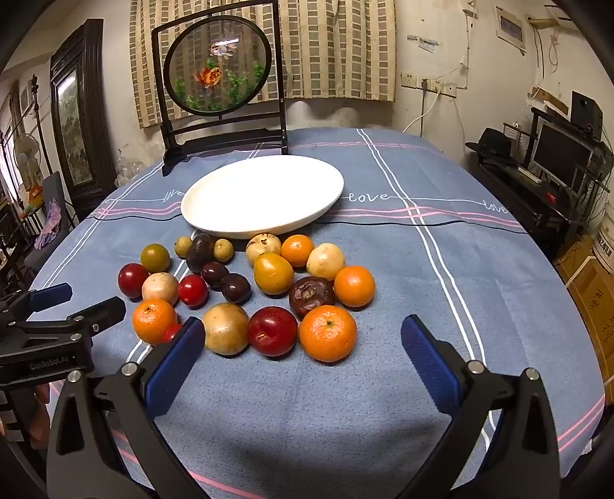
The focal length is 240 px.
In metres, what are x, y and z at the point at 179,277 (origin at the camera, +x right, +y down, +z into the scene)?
(-0.148, 0.032, 0.252)

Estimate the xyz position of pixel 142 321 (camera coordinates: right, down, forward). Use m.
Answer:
(-0.143, 0.062, 0.165)

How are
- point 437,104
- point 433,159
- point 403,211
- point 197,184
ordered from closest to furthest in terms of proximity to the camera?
1. point 403,211
2. point 197,184
3. point 433,159
4. point 437,104

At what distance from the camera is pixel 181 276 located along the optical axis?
0.831 feet

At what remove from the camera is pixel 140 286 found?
21.9 centimetres

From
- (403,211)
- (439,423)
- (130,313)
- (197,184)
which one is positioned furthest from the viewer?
(197,184)

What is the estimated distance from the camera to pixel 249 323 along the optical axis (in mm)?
173

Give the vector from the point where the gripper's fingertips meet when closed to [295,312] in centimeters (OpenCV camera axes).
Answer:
(-0.9, 1.9, 7.6)

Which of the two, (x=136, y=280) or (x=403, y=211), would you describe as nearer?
(x=136, y=280)

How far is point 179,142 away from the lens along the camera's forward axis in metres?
1.205

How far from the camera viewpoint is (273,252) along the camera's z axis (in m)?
0.229

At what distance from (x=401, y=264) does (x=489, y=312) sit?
0.383 ft

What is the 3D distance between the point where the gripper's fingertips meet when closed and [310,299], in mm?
74

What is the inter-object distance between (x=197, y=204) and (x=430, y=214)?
14.28 inches

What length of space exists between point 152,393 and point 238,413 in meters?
0.110

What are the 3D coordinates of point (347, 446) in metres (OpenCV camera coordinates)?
(0.029, 0.132, 0.116)

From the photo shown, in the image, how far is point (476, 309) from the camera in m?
0.189

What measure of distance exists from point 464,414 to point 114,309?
19.5 cm

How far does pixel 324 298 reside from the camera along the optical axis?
0.202 meters

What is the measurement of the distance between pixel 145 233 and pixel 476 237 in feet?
1.655

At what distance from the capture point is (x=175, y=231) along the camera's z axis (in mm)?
322

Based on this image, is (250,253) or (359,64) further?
(359,64)

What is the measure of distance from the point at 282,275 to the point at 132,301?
18.8 cm

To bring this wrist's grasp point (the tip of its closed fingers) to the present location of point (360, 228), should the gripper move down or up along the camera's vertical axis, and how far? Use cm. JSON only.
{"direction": "up", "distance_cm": 6.5}

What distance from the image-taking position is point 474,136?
101.1 cm

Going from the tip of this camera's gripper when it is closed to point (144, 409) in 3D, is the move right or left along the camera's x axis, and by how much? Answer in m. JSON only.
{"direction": "left", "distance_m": 0.047}

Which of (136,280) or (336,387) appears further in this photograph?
(136,280)
